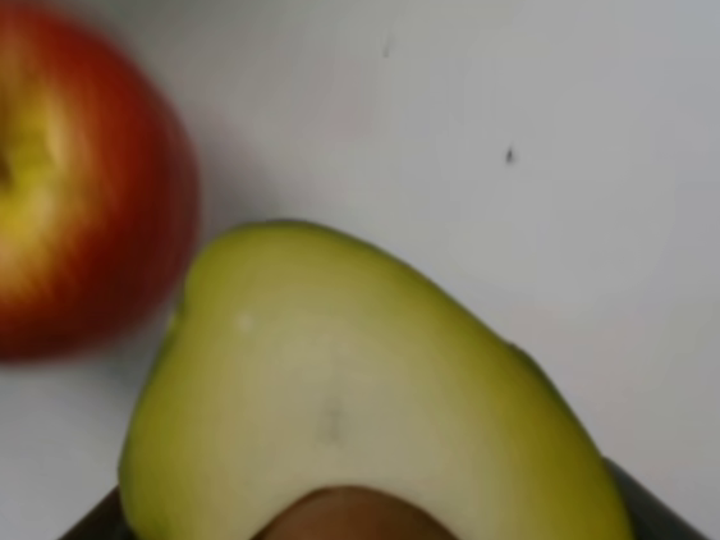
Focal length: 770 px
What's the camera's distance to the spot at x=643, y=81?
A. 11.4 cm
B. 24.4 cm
B.
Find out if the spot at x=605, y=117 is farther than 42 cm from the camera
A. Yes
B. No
B.
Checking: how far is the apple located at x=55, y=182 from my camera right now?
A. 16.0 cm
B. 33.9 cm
A.
